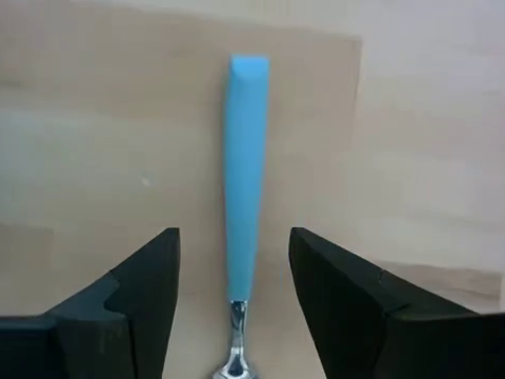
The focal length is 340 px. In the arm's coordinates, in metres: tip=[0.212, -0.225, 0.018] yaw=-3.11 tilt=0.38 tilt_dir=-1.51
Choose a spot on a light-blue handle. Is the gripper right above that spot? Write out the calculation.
Light-blue handle: at (245, 179)
Going straight down, the gripper lands at: (239, 237)
Offset right in the image ≈ 0.002 m
Offset up in the image ≈ 0.021 m
Image right, in the arm's axes = (cos(yaw), sin(yaw)) = (cos(-3.11), sin(-3.11)) = (-1.000, -0.032)
Image up, in the arm's axes = (-sin(yaw), cos(yaw)) = (0.032, -1.000)
Move = offset right * image right + offset up * image up = 0.002 * (-1.000, -0.032) + 0.021 * (0.032, -1.000) = (-0.001, -0.021) m
Goal = tip + move = (0.212, -0.225) + (-0.001, -0.021) = (0.211, -0.246) m
Distance to move = sqrt((-0.001)^2 + (-0.021)^2) = 0.021 m
Lined up (within 0.02 m)? 0.021 >= 0.02, so no
